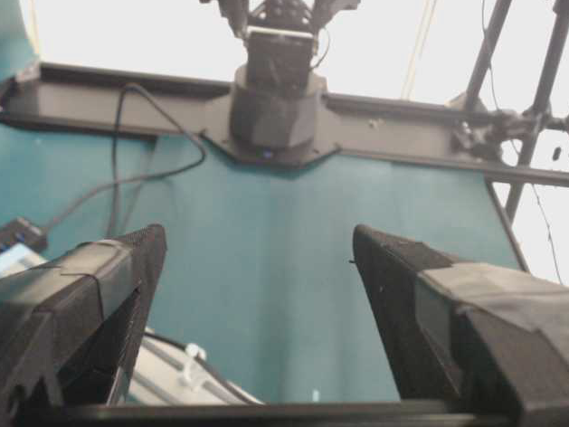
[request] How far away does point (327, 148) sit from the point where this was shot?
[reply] The depth is 31.9 in.
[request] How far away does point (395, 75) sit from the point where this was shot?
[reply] The depth is 57.1 in.
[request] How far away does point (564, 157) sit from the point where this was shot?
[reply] The depth is 35.4 in.
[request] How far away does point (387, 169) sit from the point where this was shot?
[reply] The depth is 31.7 in.
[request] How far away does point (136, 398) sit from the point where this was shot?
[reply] The depth is 18.5 in.
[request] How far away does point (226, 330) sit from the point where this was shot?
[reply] The depth is 22.3 in.
